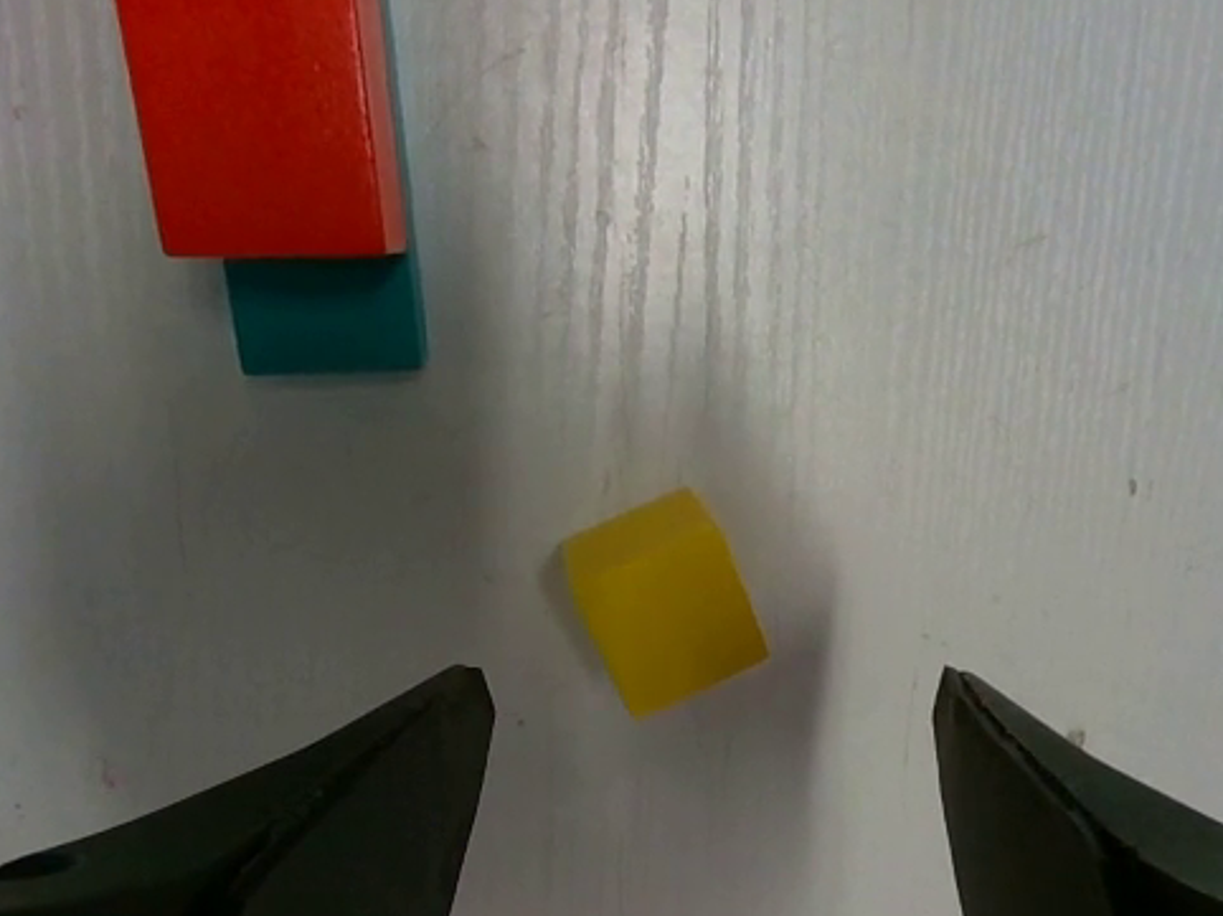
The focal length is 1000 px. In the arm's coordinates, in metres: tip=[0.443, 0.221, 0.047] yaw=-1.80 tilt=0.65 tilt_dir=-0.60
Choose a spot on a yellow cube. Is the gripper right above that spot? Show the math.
Yellow cube: pixel (658, 592)
Spot straight below the gripper: (697, 673)
Offset right in the picture ≈ -0.006 m
Offset up in the picture ≈ 0.014 m
Picture right, in the arm's axes = (cos(yaw), sin(yaw)) = (cos(-1.80), sin(-1.80)) = (-0.227, -0.974)
Picture up, in the arm's axes = (-sin(yaw), cos(yaw)) = (0.974, -0.227)
Move = offset right * picture right + offset up * picture up = -0.006 * (-0.227, -0.974) + 0.014 * (0.974, -0.227) = (0.015, 0.003) m
Target = tip + move = (0.443, 0.221) + (0.015, 0.003) = (0.458, 0.224) m
Length of the move = sqrt(0.015^2 + 0.003^2) = 0.015 m
Lined up (within 0.02 m)? 0.015 < 0.02, so yes
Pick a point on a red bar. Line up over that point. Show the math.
Red bar: pixel (252, 54)
Spot straight below the gripper: (697, 673)
Offset right in the picture ≈ -0.052 m
Offset up in the picture ≈ 0.083 m
Picture right, in the arm's axes = (cos(yaw), sin(yaw)) = (cos(-1.80), sin(-1.80)) = (-0.227, -0.974)
Picture up, in the arm's axes = (-sin(yaw), cos(yaw)) = (0.974, -0.227)
Move = offset right * picture right + offset up * picture up = -0.052 * (-0.227, -0.974) + 0.083 * (0.974, -0.227) = (0.093, 0.032) m
Target = tip + move = (0.443, 0.221) + (0.093, 0.032) = (0.536, 0.253) m
Length of the move = sqrt(0.093^2 + 0.032^2) = 0.098 m
Lined up before the move (within 0.02 m)? 0.098 >= 0.02, so no
